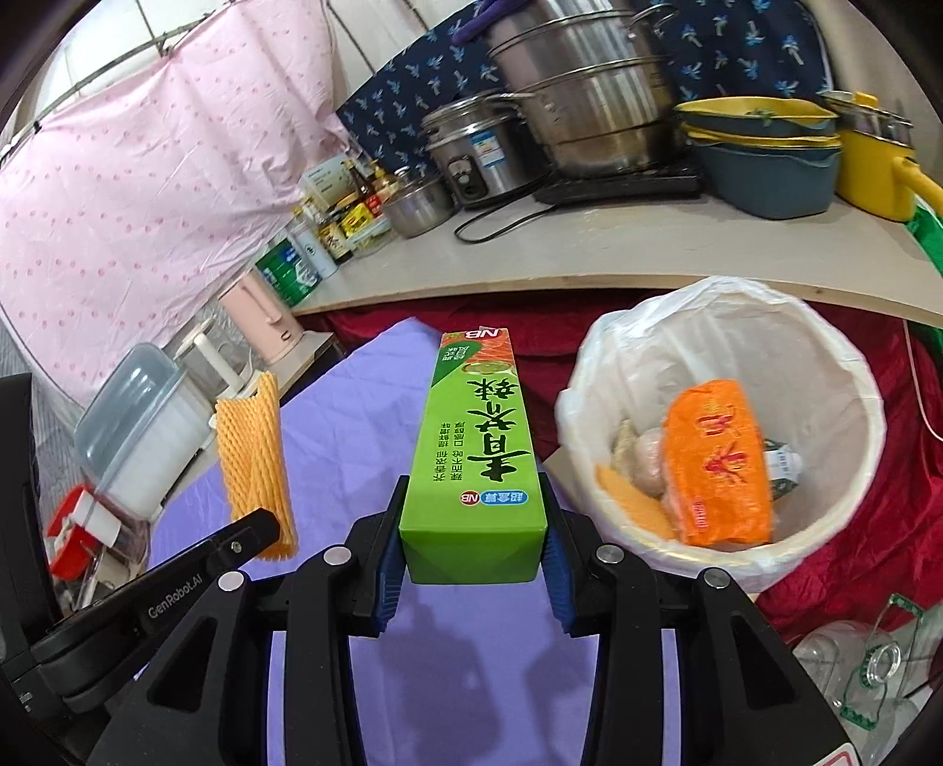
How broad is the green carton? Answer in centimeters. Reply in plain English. Approximately 3.8 cm.
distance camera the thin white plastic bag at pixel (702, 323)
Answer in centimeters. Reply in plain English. I'd say 29.0 cm.
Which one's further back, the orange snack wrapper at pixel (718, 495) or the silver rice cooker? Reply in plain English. Looks like the silver rice cooker.
